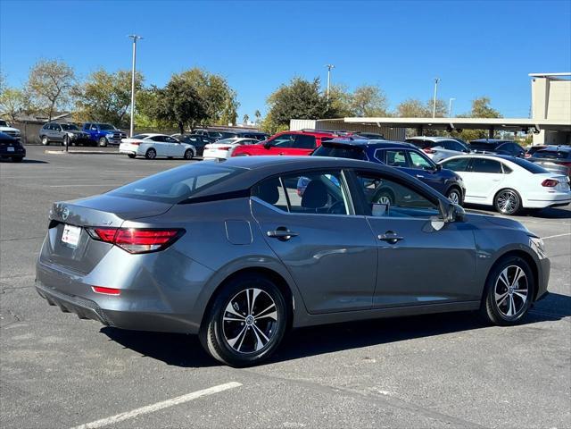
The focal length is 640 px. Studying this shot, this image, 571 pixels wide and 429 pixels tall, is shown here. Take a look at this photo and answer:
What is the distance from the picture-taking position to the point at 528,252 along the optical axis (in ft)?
20.9

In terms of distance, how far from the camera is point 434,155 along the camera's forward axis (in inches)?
977

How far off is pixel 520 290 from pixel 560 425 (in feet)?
7.95

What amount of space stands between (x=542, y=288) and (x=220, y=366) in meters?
3.56

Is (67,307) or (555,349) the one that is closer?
(67,307)

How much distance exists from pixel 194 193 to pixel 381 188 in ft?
6.09

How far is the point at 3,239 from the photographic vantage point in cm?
998

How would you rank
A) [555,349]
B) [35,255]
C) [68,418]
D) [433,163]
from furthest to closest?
[433,163], [35,255], [555,349], [68,418]

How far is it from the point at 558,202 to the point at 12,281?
13.9 metres

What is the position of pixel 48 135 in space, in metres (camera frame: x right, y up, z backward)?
(-19.08, 6.36, -51.56)

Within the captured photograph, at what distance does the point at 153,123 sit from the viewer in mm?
73312

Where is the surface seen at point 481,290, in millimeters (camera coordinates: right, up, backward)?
(1880, -724, -6145)

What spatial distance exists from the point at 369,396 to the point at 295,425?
75 cm

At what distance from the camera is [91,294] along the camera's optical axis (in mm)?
4594

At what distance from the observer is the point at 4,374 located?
4.70 metres

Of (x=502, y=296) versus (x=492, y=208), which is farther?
(x=492, y=208)

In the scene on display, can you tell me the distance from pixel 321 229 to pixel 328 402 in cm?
142

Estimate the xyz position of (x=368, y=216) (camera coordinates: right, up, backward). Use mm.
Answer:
(705, -19, -5473)

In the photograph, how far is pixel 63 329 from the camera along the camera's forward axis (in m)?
5.80

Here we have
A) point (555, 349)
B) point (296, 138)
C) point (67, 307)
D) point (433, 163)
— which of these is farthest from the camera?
point (296, 138)

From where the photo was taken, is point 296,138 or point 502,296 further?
point 296,138

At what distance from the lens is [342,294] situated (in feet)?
17.3

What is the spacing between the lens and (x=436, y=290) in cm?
582
